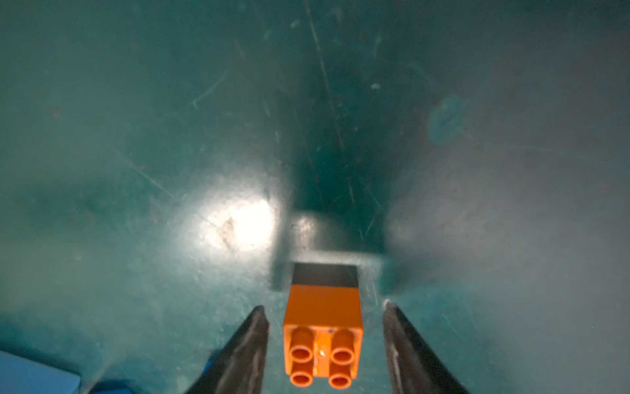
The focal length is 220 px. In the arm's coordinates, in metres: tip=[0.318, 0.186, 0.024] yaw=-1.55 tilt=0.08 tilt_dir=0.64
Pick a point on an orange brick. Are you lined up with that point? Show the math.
Orange brick: pixel (321, 317)
Spot straight below the gripper: (317, 321)
Error right in the picture ≈ 0.002 m
Error up in the picture ≈ 0.006 m
Picture right, in the arm's axes = (cos(yaw), sin(yaw)) = (cos(-1.55), sin(-1.55)) = (0.021, -1.000)
Picture up, in the arm's axes = (-sin(yaw), cos(yaw)) = (1.000, 0.021)
Move = error right × picture right + error up × picture up = 0.002 × (0.021, -1.000) + 0.006 × (1.000, 0.021) = (0.006, -0.002) m
New position = tip + move = (0.318, 0.186) + (0.006, -0.002) = (0.324, 0.184) m
Length of the move = √(0.006² + (-0.002)²) = 0.006 m
Lined up (within 0.02 m)? 0.006 < 0.02, so yes
